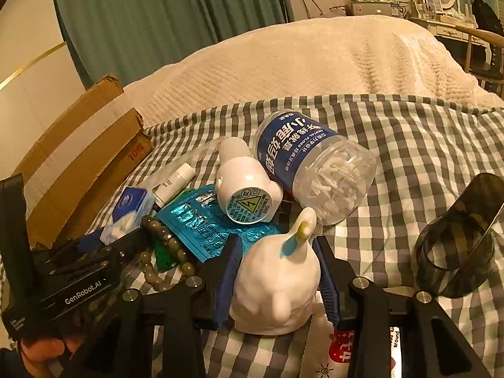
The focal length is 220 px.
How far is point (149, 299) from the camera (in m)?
0.063
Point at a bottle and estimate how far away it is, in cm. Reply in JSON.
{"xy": [327, 170], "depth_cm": 13.3}
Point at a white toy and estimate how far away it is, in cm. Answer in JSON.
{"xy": [276, 283], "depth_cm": 8.1}
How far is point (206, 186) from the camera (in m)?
0.207
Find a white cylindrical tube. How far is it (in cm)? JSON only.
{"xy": [180, 178], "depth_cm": 22.1}
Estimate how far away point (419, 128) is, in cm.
17.3
